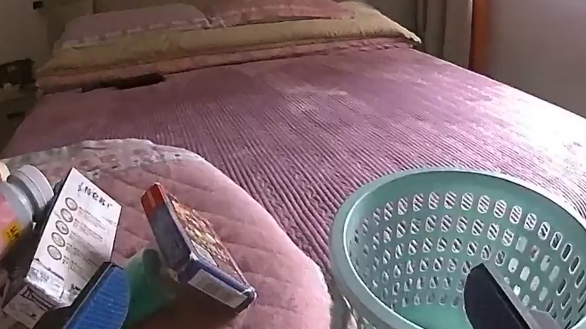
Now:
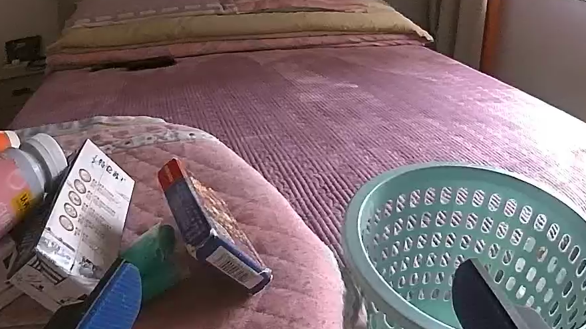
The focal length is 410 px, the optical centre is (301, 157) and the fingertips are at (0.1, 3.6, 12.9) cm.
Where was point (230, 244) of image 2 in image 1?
[210, 266]
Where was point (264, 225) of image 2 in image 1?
[250, 243]
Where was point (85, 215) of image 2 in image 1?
[73, 243]
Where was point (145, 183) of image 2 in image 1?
[133, 206]
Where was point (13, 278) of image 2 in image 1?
[7, 308]
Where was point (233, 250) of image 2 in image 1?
[214, 272]
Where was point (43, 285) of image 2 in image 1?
[35, 313]
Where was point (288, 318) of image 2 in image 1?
out of view
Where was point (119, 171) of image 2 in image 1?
[105, 197]
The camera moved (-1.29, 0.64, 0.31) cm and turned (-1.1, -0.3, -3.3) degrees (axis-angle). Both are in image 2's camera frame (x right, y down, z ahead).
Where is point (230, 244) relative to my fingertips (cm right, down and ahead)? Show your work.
Match in image 1: (210, 266)
Lens distortion: too large to triangulate
Depth ~ 20.6 cm
Right of the camera ~ -3.7 cm
Down from the camera ~ 4.5 cm
From the fingertips = (right, down, depth) - fingertips = (-3.7, 4.5, 20.6) - (0.1, 3.6, 12.9) = (-3.8, 0.9, 7.7) cm
Would closing now pinch that exact spot? no
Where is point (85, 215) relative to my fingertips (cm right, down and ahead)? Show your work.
Match in image 1: (73, 243)
Lens distortion: too large to triangulate
Depth ~ 23.0 cm
Right of the camera ~ -13.5 cm
Down from the camera ~ 3.7 cm
From the fingertips = (right, down, depth) - fingertips = (-13.5, 3.7, 23.0) - (0.1, 3.6, 12.9) = (-13.6, 0.1, 10.1) cm
Would closing now pinch that exact spot? no
